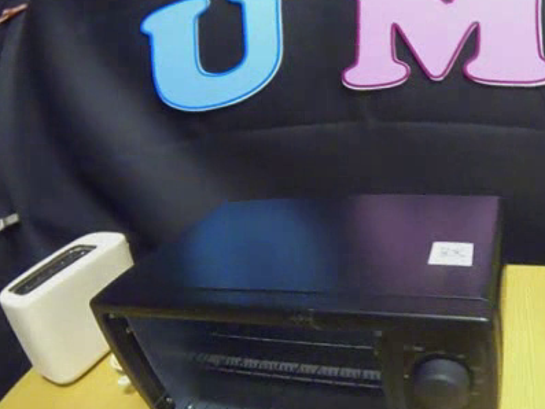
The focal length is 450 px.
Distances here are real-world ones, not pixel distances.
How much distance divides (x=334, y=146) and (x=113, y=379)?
567 mm

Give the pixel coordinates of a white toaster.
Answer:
(61, 305)

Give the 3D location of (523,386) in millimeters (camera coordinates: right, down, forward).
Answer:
(248, 207, 364)

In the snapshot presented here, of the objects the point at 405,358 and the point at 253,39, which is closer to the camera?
the point at 405,358

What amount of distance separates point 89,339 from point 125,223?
0.45 meters

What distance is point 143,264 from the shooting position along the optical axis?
432 mm

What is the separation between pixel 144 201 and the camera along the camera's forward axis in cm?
99.8

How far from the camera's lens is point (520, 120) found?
683 mm

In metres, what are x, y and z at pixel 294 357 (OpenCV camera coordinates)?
(0.018, 0.177, 0.440)

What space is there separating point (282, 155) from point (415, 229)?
53.4cm

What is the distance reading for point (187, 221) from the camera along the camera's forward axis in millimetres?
978

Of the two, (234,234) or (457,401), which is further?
(234,234)

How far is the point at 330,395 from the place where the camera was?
39.2 cm

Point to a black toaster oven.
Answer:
(316, 334)

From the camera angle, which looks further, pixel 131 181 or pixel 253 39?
pixel 131 181

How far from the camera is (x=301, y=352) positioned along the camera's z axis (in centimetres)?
44.0

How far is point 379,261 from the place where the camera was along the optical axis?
0.31 meters

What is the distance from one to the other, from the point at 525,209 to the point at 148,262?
2.100ft

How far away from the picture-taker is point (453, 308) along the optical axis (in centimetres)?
23.2
